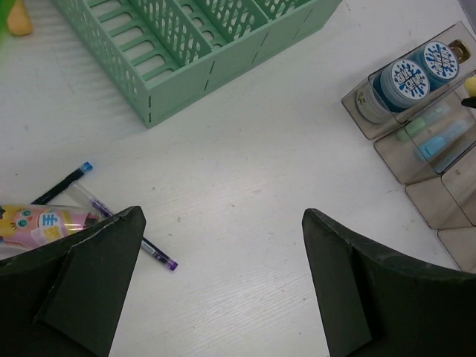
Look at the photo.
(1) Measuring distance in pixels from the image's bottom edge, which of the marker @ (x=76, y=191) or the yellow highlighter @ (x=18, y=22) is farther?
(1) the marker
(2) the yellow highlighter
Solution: (2)
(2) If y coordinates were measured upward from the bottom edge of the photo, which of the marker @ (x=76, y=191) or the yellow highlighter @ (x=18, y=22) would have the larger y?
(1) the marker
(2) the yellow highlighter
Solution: (2)
